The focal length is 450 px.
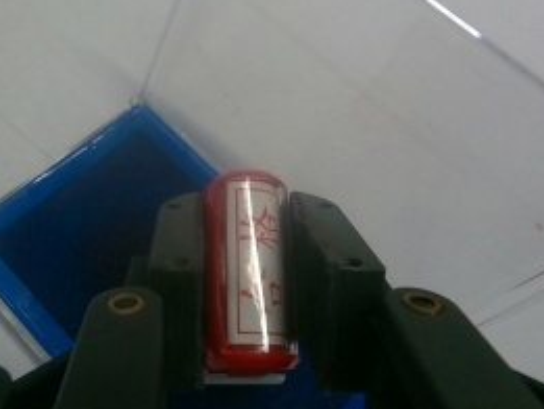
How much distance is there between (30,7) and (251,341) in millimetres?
190

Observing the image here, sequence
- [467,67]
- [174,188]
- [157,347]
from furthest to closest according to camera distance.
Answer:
1. [467,67]
2. [174,188]
3. [157,347]

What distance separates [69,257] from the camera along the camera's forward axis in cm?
14.1

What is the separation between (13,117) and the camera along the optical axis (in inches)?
6.69

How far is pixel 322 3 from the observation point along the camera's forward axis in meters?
0.24

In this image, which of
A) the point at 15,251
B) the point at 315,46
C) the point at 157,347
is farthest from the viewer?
the point at 315,46

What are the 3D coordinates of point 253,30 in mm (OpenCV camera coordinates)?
(-9, -84, 219)

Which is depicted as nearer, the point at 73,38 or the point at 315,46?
the point at 73,38

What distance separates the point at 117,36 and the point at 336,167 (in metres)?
0.11

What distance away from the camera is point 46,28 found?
190mm

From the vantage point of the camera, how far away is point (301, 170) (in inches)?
7.73

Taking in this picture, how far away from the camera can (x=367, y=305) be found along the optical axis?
0.08 meters

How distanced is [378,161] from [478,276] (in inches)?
2.45

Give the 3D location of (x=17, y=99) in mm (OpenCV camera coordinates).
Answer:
(-105, -44, 174)

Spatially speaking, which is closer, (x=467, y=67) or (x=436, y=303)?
(x=436, y=303)

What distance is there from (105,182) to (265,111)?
3.17 inches

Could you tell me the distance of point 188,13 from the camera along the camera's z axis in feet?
0.70

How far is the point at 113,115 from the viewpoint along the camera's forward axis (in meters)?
0.18

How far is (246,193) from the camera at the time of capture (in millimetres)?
103

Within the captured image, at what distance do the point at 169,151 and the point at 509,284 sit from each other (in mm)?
150

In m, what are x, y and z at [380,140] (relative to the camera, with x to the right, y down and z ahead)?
(0.048, -0.029, 0.213)
